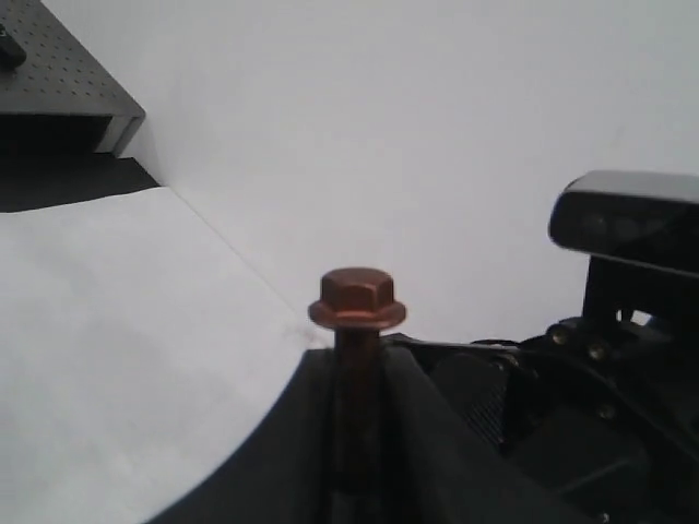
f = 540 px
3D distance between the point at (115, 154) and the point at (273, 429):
812 millimeters.
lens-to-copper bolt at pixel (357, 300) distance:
101 millimeters.
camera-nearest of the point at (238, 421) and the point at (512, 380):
The point at (512, 380).
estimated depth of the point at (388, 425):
94 millimeters.
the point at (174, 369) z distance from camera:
578 millimeters.
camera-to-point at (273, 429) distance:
83 millimeters.
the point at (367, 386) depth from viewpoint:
100 millimeters.
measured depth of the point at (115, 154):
806 millimeters.
